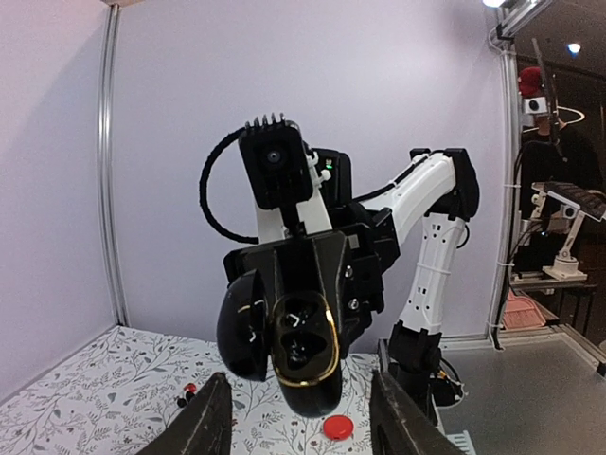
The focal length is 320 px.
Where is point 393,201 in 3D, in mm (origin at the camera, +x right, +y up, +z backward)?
(109, 25, -366)

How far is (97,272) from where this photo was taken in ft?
2.48

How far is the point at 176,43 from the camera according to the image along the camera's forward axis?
70.2cm

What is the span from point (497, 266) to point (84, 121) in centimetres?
109.5

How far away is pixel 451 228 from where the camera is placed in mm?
464

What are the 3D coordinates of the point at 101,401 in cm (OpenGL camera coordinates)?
(-37.4, -33.5, -46.5)

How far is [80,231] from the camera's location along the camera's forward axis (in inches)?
27.37

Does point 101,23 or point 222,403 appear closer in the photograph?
point 222,403

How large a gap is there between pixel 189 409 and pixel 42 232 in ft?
2.45

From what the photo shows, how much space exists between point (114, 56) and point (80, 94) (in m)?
0.17

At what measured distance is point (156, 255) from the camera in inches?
31.36

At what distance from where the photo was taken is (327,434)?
1.413 feet

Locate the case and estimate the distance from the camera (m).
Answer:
(303,346), 0.104 m

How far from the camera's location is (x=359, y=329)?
0.595ft

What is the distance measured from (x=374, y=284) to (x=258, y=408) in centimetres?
43.3

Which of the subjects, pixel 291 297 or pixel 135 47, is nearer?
pixel 291 297

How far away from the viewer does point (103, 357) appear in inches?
24.11

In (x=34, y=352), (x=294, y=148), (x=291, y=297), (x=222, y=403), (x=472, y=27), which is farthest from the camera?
(x=472, y=27)
